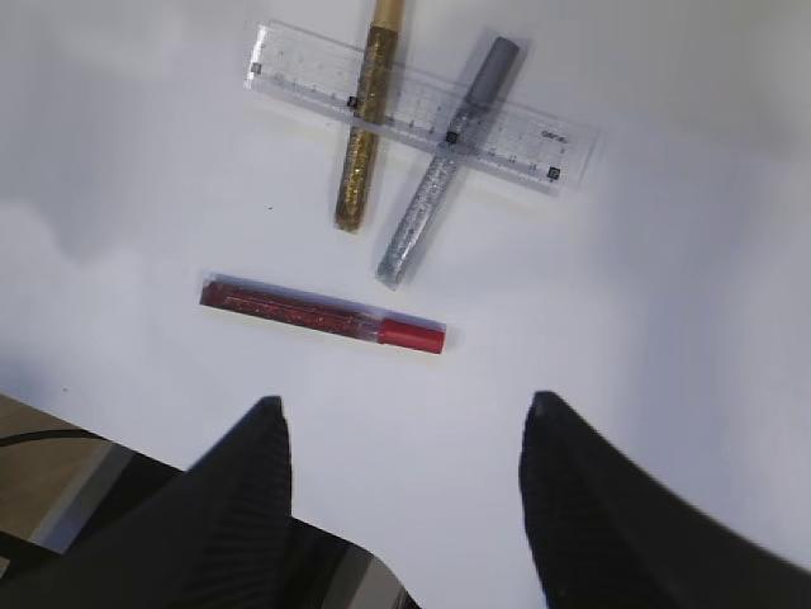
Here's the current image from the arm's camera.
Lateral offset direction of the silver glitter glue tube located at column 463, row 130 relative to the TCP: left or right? right
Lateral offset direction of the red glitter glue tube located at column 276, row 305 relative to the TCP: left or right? left
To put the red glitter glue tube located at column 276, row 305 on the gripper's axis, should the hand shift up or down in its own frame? down
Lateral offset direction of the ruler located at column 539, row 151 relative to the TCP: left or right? right
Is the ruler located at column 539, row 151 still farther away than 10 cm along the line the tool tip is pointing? yes
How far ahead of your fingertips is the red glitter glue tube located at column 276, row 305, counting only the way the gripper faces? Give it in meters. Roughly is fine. 0.19 m
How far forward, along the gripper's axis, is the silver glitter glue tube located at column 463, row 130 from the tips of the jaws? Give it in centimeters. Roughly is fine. 20 cm
